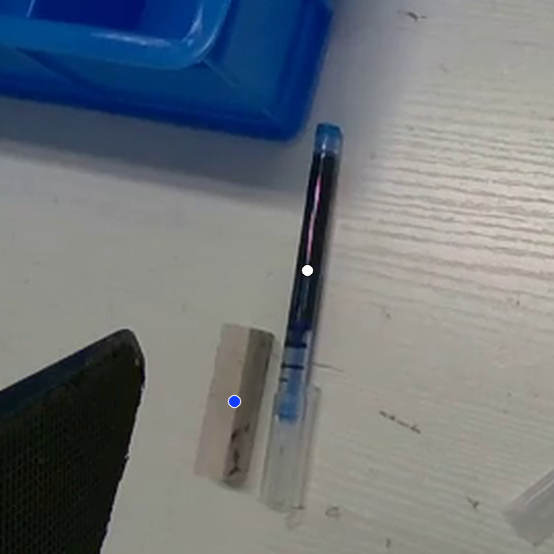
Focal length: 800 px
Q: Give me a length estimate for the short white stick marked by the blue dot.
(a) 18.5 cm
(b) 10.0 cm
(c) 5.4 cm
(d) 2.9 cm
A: (c) 5.4 cm
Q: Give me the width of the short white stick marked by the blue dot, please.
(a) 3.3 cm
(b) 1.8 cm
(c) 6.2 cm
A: (b) 1.8 cm
